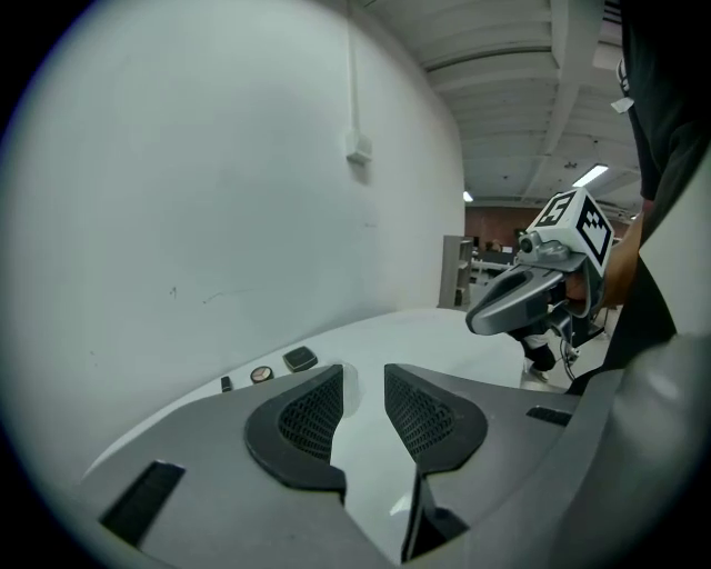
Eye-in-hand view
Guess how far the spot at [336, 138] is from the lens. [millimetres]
427 mm
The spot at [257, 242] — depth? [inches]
13.5 in
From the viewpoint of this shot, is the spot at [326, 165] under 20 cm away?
nope
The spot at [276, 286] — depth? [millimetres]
393 mm
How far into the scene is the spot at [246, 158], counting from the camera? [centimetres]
28.1 cm
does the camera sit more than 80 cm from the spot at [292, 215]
nope
